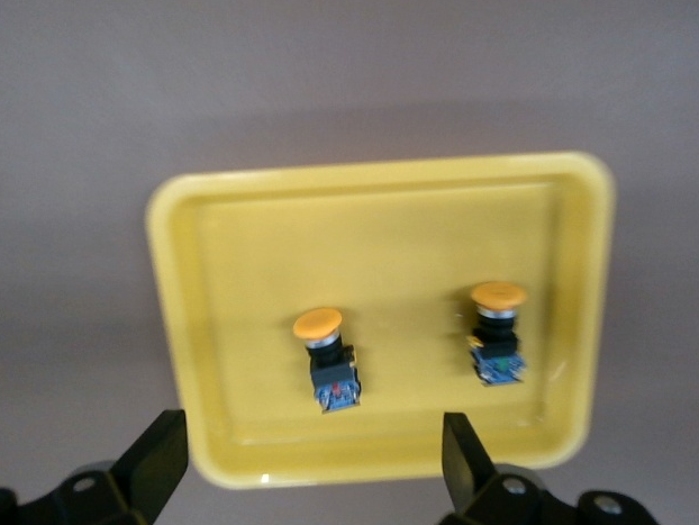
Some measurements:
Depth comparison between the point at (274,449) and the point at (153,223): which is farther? the point at (274,449)
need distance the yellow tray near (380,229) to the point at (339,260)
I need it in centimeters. 3.9 centimetres
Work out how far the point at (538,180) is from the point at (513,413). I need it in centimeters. 20.4 centimetres
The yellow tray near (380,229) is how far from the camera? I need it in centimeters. 33.4 centimetres
